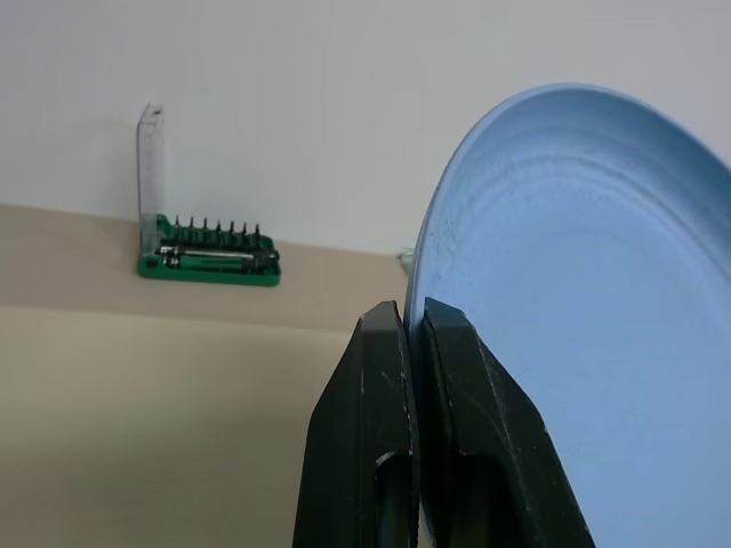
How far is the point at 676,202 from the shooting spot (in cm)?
18.6

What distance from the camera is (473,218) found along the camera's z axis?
0.430ft

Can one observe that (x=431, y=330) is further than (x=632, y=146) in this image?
No

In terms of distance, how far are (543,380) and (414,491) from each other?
0.252 ft

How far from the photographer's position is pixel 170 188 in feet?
1.862

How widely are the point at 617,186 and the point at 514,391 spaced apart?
0.141m

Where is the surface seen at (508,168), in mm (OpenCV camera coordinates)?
(45, -34, 143)

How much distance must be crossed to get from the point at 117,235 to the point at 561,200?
52.5 centimetres

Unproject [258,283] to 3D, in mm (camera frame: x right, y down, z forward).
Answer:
(-125, 9, 528)

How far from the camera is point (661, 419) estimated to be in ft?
0.473

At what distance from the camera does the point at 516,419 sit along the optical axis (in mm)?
65

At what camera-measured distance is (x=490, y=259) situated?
13.4cm

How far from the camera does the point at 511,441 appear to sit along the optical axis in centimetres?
6.2

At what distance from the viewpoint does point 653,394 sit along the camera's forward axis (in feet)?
0.484

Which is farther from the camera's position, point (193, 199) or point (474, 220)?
point (193, 199)

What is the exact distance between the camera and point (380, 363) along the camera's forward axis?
72 mm

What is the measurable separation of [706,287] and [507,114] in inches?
4.77

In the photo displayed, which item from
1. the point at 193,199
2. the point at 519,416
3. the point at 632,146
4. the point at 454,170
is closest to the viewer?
the point at 519,416

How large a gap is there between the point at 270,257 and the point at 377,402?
1.672ft

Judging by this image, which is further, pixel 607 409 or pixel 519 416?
pixel 607 409

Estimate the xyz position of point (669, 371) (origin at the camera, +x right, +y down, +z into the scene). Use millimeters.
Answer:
(107, 34, 157)

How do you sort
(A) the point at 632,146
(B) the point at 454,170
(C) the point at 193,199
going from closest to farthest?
1. (B) the point at 454,170
2. (A) the point at 632,146
3. (C) the point at 193,199

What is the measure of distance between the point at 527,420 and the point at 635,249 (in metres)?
0.138
